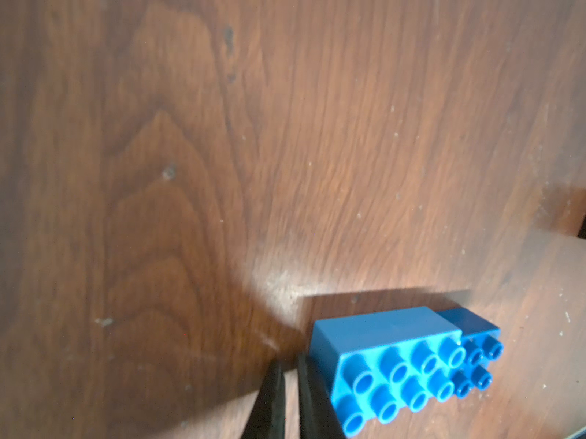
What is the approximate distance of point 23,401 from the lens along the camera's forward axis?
0.212ft

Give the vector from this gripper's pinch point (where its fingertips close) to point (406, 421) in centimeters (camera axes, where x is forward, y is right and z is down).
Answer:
(4.8, 6.5, 6.0)

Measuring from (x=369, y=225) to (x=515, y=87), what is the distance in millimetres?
87

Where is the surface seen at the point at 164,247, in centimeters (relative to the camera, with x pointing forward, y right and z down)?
(6.8, -3.5, 0.7)

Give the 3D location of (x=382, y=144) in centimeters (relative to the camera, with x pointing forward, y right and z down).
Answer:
(8.7, 3.2, -2.5)

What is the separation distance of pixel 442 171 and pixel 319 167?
0.057 m

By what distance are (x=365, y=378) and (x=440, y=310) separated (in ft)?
0.212

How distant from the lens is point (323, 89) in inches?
2.90

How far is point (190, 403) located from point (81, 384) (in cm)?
3.2

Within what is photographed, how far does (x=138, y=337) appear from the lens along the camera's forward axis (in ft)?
0.234

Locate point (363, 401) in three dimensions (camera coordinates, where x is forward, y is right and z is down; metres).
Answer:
(0.090, 0.026, 0.063)

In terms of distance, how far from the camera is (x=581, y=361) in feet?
0.771

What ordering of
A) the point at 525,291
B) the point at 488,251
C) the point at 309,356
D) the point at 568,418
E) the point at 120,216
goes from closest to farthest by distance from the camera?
the point at 120,216
the point at 309,356
the point at 488,251
the point at 525,291
the point at 568,418

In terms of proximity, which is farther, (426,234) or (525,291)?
(525,291)

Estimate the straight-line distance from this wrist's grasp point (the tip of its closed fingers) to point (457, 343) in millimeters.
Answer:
71

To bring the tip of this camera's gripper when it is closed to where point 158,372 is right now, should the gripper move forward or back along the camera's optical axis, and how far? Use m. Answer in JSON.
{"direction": "back", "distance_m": 0.018}

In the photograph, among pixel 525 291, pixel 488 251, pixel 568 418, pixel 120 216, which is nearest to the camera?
pixel 120 216

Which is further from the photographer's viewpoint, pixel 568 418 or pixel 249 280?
pixel 568 418

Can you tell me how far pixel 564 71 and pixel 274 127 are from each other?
0.145 metres

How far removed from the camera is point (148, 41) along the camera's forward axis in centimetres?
5.6

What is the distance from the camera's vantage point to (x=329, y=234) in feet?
0.287

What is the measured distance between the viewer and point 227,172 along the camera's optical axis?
2.73 inches

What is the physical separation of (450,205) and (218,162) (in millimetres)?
99

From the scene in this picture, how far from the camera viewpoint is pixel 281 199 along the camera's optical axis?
7.7 centimetres

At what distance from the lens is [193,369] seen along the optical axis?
0.265 feet

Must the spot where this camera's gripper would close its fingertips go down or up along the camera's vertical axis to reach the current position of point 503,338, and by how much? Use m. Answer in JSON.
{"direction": "down", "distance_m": 0.023}
